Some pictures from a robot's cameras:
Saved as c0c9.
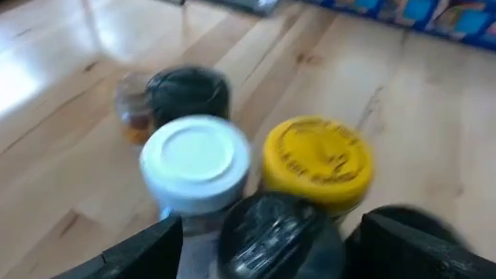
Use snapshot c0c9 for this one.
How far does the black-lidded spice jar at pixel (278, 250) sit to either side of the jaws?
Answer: Right 0.3 centimeters.
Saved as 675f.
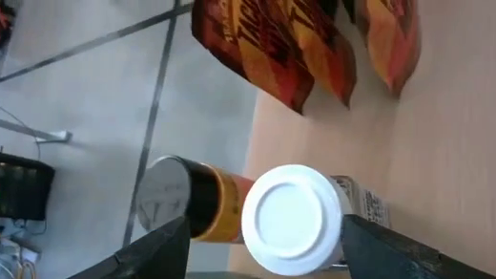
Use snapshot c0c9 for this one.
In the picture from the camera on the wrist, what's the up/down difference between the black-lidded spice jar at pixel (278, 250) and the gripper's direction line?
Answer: Down 0.7 centimeters.
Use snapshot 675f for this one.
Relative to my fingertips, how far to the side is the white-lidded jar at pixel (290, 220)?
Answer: Right 1.0 centimeters.
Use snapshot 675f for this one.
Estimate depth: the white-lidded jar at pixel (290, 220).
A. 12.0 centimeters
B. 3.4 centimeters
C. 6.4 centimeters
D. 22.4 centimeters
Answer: A.
